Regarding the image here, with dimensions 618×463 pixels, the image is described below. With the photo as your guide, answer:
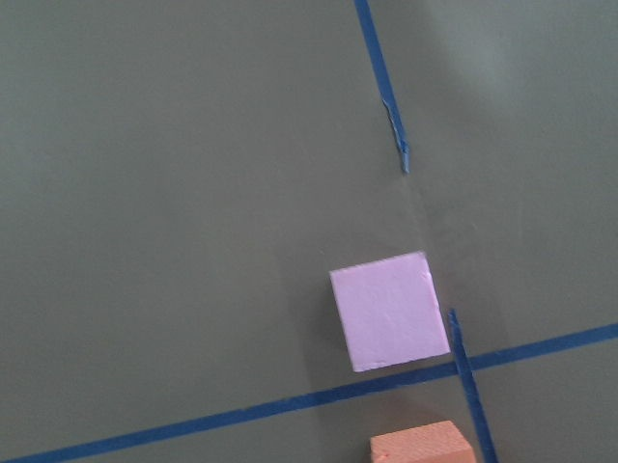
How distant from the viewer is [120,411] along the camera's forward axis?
38.3 centimetres

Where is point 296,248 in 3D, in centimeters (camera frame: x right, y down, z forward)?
(-1.1, 1.2, 38.3)

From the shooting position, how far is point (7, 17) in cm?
44.2

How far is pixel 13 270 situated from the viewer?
0.412 meters

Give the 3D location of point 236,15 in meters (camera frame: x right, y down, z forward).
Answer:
(-0.068, -0.201, 0.413)

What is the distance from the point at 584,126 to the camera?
1.202ft

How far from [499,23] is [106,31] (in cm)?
36.0

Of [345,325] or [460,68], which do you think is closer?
[345,325]

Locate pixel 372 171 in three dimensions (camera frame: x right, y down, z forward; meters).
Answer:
(0.053, -0.054, 0.382)

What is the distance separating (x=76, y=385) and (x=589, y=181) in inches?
18.22

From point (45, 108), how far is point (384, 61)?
0.321 m

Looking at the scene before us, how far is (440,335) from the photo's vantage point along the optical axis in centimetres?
30.1

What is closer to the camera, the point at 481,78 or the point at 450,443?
the point at 450,443

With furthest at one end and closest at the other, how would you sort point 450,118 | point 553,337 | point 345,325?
1. point 450,118
2. point 553,337
3. point 345,325

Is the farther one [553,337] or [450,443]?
[553,337]

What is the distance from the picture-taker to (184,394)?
378mm

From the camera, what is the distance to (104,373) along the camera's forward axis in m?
0.388

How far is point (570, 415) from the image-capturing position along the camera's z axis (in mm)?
340

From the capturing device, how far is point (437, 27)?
1.289 ft

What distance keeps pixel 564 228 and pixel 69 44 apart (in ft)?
1.560

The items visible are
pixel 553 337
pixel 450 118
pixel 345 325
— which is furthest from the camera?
pixel 450 118

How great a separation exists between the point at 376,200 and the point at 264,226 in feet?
0.322

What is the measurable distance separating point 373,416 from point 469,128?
249 millimetres
